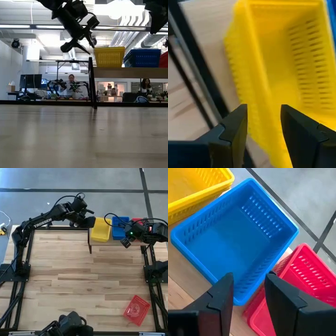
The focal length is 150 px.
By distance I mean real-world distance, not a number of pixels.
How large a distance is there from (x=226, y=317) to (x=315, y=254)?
21.9 centimetres

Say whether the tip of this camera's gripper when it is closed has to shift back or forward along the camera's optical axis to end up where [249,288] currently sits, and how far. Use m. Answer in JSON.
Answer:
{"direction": "forward", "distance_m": 0.075}

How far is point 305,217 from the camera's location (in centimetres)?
163.5

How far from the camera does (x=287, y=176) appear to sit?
170.6cm

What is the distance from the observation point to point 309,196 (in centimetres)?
177.4

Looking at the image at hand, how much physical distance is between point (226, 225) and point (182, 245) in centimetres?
11.1

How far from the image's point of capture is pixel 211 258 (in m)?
0.229

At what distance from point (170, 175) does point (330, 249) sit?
5.473 ft

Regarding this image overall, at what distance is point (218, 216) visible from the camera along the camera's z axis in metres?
0.235

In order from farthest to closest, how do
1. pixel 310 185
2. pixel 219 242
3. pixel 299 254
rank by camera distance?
pixel 310 185
pixel 299 254
pixel 219 242

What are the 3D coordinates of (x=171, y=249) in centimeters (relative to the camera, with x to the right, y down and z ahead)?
(-12.0, -0.4, 21.2)

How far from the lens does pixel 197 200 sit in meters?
0.196

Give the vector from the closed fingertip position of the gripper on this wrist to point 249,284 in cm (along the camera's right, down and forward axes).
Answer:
(-0.1, 2.3, 8.4)

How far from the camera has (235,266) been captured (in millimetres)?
243

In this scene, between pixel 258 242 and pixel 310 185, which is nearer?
pixel 258 242

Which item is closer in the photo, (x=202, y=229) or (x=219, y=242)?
(x=202, y=229)

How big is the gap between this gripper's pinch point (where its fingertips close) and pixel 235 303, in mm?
72

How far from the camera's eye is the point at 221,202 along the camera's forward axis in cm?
20.6

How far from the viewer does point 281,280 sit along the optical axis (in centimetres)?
9.1

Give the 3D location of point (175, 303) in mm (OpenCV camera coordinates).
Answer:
(-172, 117, 323)

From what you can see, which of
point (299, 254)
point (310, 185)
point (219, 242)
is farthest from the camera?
point (310, 185)

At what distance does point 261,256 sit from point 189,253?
0.132 m

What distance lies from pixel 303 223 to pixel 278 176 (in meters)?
0.576

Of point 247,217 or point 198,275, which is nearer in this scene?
point 198,275

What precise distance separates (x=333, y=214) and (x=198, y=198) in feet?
6.585

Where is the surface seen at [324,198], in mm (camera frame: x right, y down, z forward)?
(862, -631, 1899)

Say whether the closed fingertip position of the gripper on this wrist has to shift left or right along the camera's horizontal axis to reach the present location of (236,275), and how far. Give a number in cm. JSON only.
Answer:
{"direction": "left", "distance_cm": 2.3}
